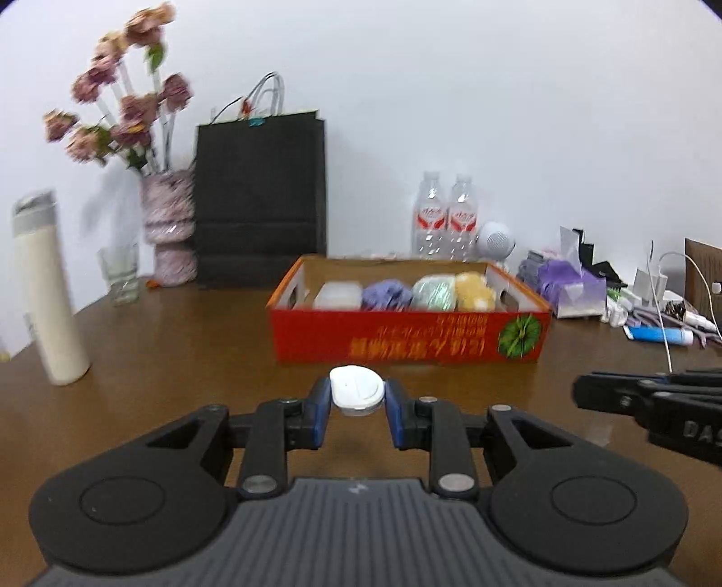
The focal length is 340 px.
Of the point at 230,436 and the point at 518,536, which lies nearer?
the point at 518,536

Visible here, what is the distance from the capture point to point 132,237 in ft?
2.372

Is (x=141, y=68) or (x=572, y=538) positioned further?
(x=141, y=68)

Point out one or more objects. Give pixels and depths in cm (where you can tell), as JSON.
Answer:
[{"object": "flower vase", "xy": [169, 226], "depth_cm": 58.8}, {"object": "small white-lidded container", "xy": [357, 391], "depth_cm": 14.4}, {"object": "tissue pack", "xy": [573, 285], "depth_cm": 47.7}, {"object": "cream flask", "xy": [48, 289]}, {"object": "glass", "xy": [120, 276]}, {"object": "black paper bag", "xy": [262, 199], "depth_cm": 57.2}]

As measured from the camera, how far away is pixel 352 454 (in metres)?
0.251

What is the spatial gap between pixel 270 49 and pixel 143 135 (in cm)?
32.7

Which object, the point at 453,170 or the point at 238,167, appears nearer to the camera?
the point at 238,167

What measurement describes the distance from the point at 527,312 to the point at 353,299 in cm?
23.2

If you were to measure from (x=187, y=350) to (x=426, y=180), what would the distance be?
524 mm

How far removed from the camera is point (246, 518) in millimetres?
48

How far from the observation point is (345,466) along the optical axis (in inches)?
9.37

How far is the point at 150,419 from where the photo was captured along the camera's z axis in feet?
0.871

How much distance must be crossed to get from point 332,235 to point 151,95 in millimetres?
476

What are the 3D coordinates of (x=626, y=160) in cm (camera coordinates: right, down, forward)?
(67.3, -35.8, 59.0)

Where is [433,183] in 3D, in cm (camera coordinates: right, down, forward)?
(14.8, -23.5, 62.6)

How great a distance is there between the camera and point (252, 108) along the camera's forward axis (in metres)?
0.558

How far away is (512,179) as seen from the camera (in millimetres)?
642

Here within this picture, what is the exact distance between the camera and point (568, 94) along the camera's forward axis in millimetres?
552
